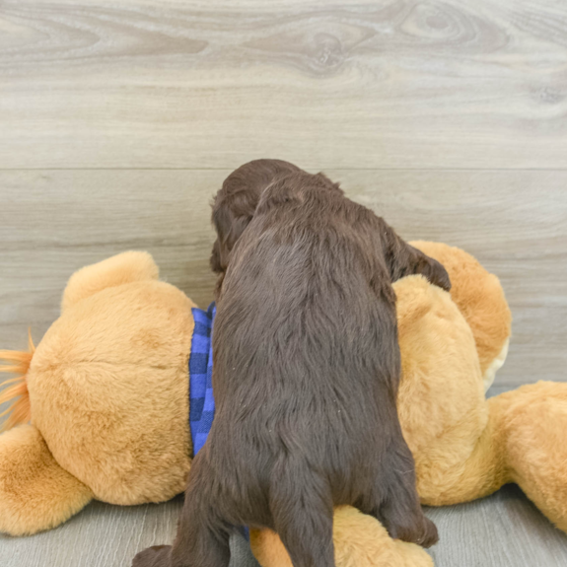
Please tell me whether the tan teddy bear or the surface at x=219, y=505 is farther from the camera. The tan teddy bear
Is the distance from the camera to the surface at x=273, y=331 smaller than the distance from the camera to the surface at x=337, y=30? Return a boolean. True
How far into the scene is the blue plaid fabric, counting from the camera? 60.2 cm
The surface at x=153, y=509: less than 30 cm from camera? Return a boolean. False
